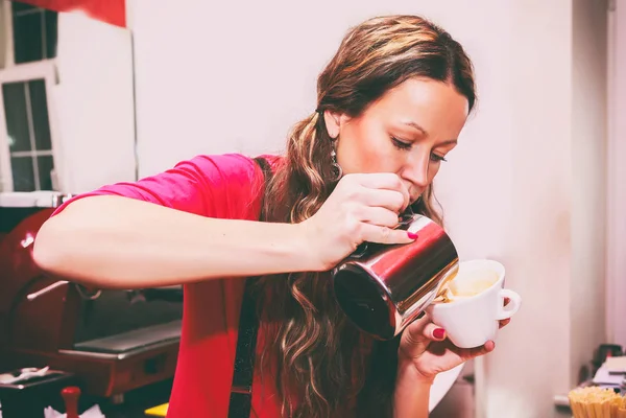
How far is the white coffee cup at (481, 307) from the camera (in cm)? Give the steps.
Edges: (504, 267), (447, 336)
Physical size ≈ 12.5 cm
Size in the image = √((504 - 447)² + (336 - 267)²) = 89 px
Focal length ≈ 610 px
Distance from the camera = focal length · physical size / size in the image = 610 · 12.5 / 89 = 85.7 cm
